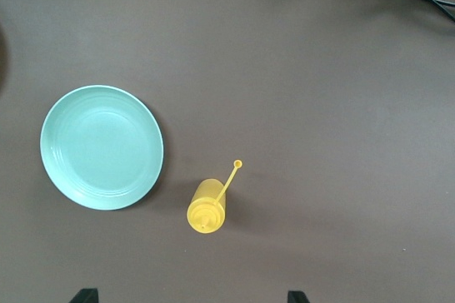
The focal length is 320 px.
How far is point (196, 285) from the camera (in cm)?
57.7
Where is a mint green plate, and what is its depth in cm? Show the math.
Pixel: (101, 136)
Edges: (101, 86), (101, 209)
Size in pixels = 209 - 86 = 123 px
Actual size ~ 19.8 cm
Depth = focal length * actual size / size in pixels = 320 * 19.8 / 123 = 51.5 cm
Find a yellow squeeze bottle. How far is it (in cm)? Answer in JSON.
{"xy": [207, 211], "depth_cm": 39.8}
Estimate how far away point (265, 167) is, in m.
0.535
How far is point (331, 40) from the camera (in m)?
0.498
